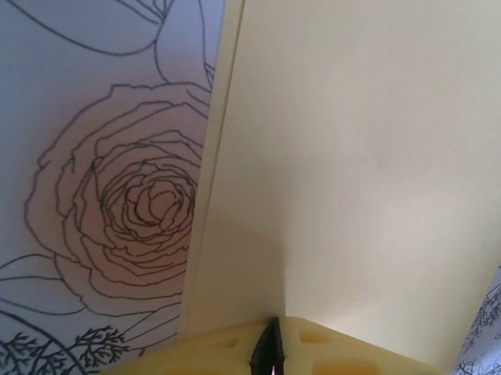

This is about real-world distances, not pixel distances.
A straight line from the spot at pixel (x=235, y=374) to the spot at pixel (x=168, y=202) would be twenty-nine millimetres long.
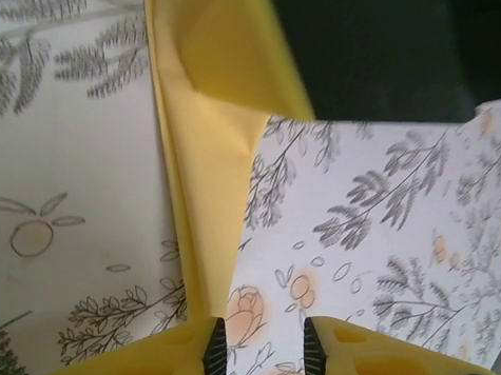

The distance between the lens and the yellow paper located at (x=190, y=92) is one hundred thirteen millimetres.
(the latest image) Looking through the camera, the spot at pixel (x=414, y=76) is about eighty millimetres away.
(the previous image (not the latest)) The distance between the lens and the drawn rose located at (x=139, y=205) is sixty-five millimetres.
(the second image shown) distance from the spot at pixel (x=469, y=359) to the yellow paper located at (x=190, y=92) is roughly two hundred twenty-four millimetres
